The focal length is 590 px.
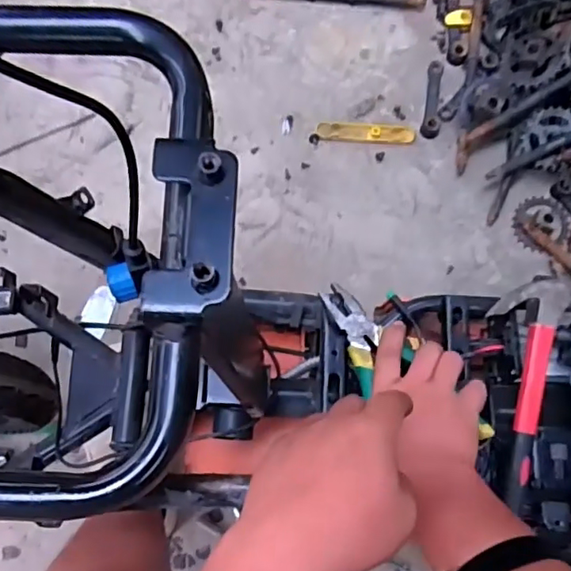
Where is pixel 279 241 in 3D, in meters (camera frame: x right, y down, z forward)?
(-0.012, -0.063, 0.939)

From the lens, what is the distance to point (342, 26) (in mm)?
1059

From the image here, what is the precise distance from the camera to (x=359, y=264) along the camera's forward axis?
933 mm

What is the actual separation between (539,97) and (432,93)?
0.527 ft

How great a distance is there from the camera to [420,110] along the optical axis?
3.326ft

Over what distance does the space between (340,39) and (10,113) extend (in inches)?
21.85

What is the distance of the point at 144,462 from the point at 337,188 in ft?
2.59

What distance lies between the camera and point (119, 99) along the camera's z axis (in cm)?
100.0

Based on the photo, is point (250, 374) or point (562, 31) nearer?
point (250, 374)

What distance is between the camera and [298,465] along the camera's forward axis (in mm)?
298

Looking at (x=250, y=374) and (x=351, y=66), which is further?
(x=351, y=66)

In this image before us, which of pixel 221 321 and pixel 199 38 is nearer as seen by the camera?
pixel 221 321

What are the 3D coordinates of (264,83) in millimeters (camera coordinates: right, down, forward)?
(-38, -316, 1013)

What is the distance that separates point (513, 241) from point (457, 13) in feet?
1.29

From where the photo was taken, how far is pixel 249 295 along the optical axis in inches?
24.50

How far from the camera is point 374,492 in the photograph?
0.943ft

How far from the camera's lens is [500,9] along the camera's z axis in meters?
1.05

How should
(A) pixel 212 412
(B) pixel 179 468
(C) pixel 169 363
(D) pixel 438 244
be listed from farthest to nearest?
(D) pixel 438 244
(B) pixel 179 468
(A) pixel 212 412
(C) pixel 169 363

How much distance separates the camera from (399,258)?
3.086ft

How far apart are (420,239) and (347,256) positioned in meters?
0.12

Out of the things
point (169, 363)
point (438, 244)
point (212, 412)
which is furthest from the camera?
point (438, 244)

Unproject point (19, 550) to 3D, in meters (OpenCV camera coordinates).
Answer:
(-0.382, 0.378, 0.771)

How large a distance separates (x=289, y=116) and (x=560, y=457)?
2.176 feet
